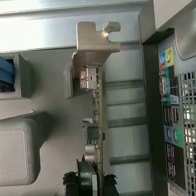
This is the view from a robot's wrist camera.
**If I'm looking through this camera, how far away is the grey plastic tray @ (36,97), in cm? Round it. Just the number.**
24

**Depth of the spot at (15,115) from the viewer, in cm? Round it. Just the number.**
23

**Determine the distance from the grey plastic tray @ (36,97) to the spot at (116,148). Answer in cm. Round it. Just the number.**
10

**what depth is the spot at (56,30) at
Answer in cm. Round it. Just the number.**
25

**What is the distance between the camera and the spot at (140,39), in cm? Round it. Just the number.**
24

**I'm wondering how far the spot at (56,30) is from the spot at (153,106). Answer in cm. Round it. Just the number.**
12

